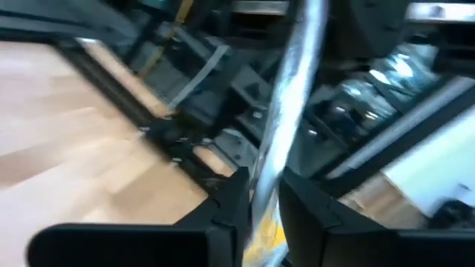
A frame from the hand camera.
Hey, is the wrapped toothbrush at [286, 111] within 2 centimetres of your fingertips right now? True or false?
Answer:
False.
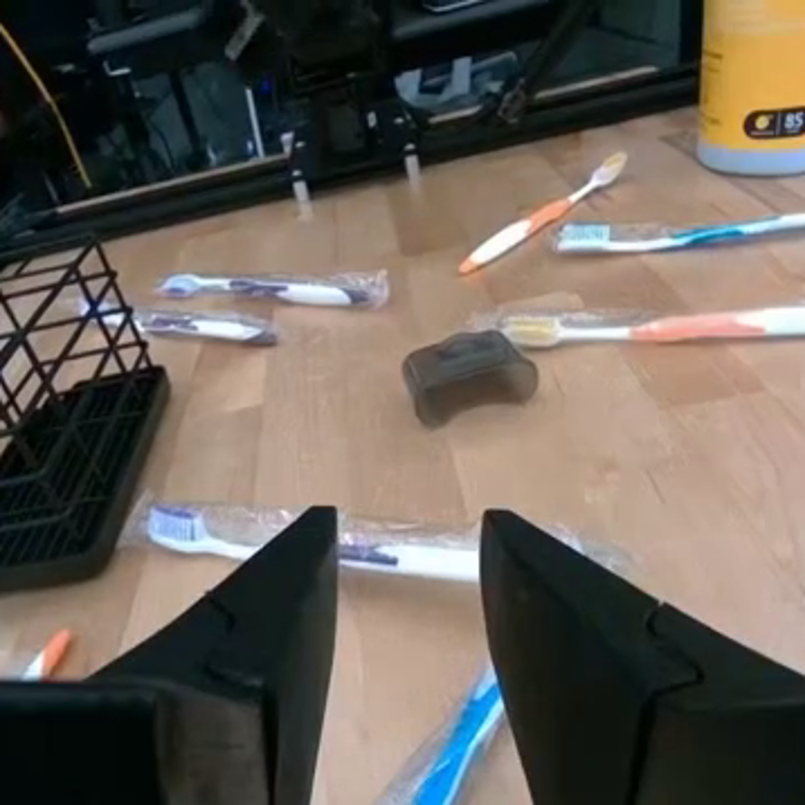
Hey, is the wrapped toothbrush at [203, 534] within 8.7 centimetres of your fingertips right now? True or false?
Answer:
False.
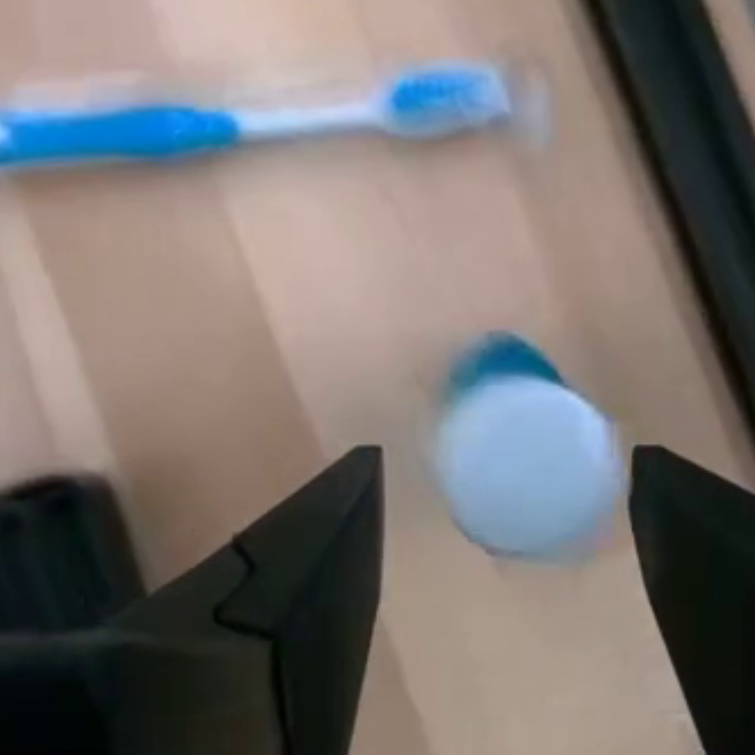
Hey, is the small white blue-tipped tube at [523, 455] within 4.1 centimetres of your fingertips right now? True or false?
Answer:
True.
